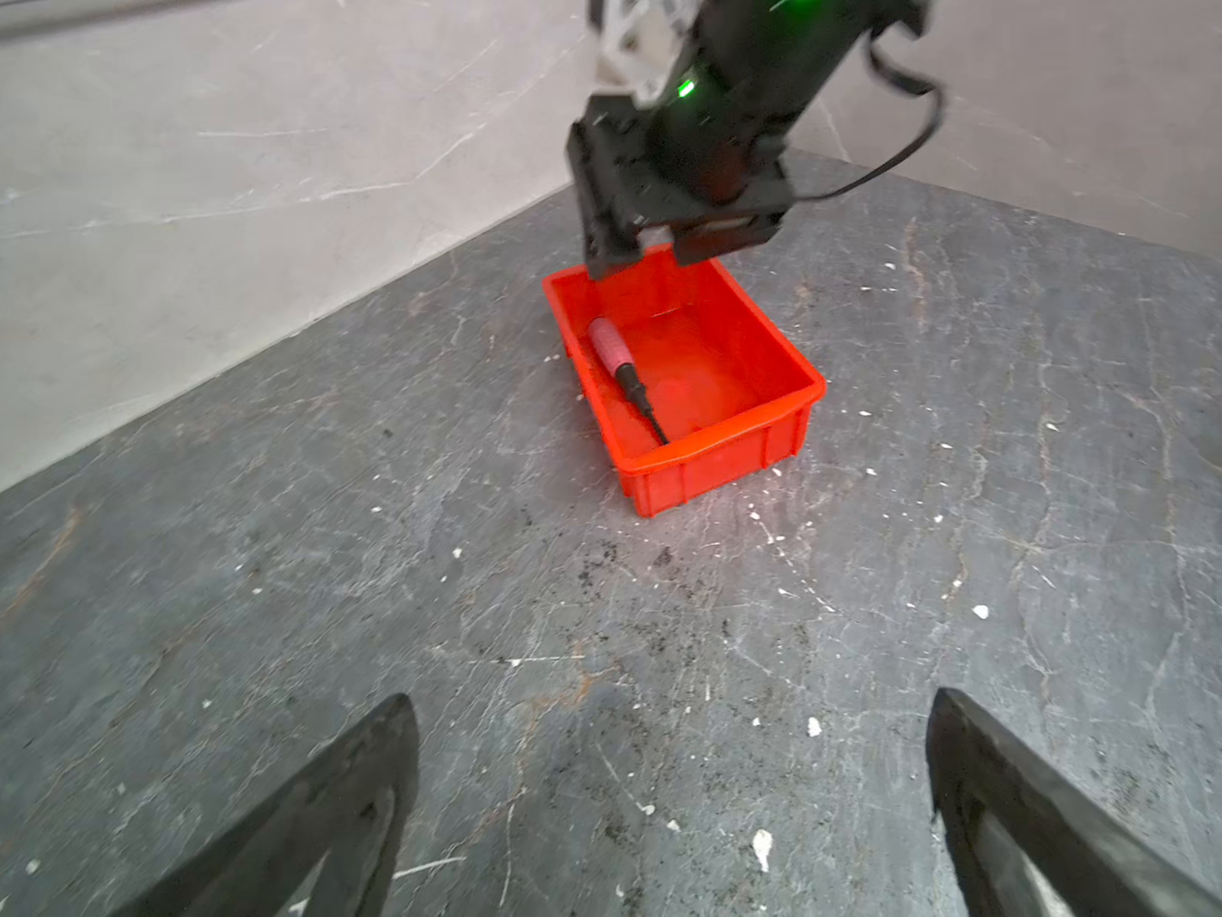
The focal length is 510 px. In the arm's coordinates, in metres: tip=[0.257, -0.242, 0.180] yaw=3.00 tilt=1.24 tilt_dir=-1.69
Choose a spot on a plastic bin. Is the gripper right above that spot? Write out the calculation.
Plastic bin: pixel (728, 377)
Spot straight below the gripper: (694, 876)
Gap right in the picture ≈ 0.039 m
Gap up in the picture ≈ 0.290 m
Picture right, in the arm's axes = (cos(yaw), sin(yaw)) = (cos(3.00), sin(3.00)) = (-0.990, 0.141)
Picture up, in the arm's axes = (-sin(yaw), cos(yaw)) = (-0.141, -0.990)
Move = gap right × picture right + gap up × picture up = 0.039 × (-0.990, 0.141) + 0.290 × (-0.141, -0.990) = (-0.079, -0.282) m
Target = tip + move = (0.257, -0.242) + (-0.079, -0.282) = (0.178, -0.524) m
Distance to move = √((-0.079)² + (-0.282)²) = 0.293 m
Lined up (within 0.02 m)? 0.293 ≥ 0.02, so no
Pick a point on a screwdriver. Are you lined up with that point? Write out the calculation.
Screwdriver: pixel (615, 358)
Spot straight below the gripper: (694, 876)
Gap right in the picture ≈ -0.046 m
Gap up in the picture ≈ 0.285 m
Picture right, in the arm's axes = (cos(yaw), sin(yaw)) = (cos(3.00), sin(3.00)) = (-0.990, 0.141)
Picture up, in the arm's axes = (-sin(yaw), cos(yaw)) = (-0.141, -0.990)
Move = gap right × picture right + gap up × picture up = -0.046 × (-0.990, 0.141) + 0.285 × (-0.141, -0.990) = (0.005, -0.289) m
Target = tip + move = (0.257, -0.242) + (0.005, -0.289) = (0.262, -0.531) m
Distance to move = √(0.005² + (-0.289)²) = 0.289 m
Lined up (within 0.02 m)? 0.289 ≥ 0.02, so no
